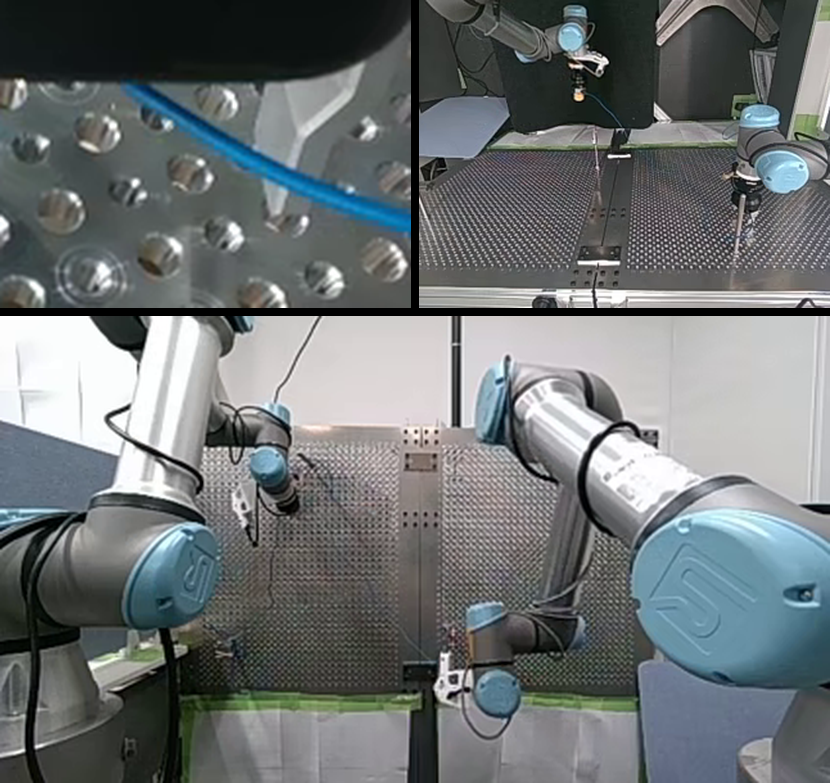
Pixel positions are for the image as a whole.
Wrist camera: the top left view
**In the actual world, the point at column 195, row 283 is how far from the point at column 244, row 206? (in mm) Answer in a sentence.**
The 3D distance between the point at column 195, row 283 and the point at column 244, row 206 comes to 21 mm.

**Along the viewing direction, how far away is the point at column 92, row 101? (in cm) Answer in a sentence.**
The point at column 92, row 101 sits 18.0 cm from the camera.

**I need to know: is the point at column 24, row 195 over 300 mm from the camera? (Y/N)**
N.

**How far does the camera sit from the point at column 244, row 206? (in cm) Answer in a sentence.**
The estimated depth of the point at column 244, row 206 from the camera is 17.8 cm.

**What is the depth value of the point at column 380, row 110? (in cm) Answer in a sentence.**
The camera sees the point at column 380, row 110 at a depth of 20.5 cm.

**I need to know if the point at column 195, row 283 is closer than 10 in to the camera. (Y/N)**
Y.

